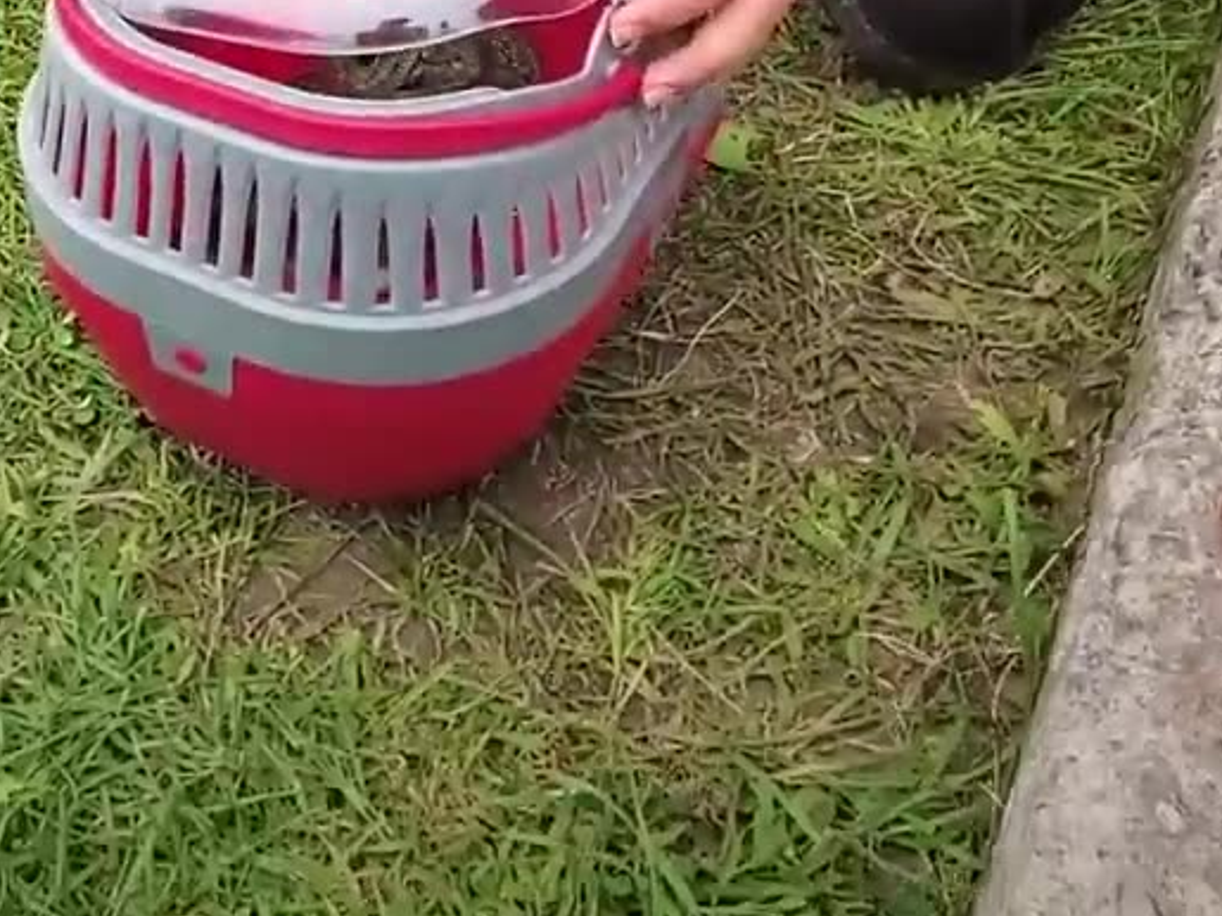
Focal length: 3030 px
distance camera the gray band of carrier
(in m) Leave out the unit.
1.104

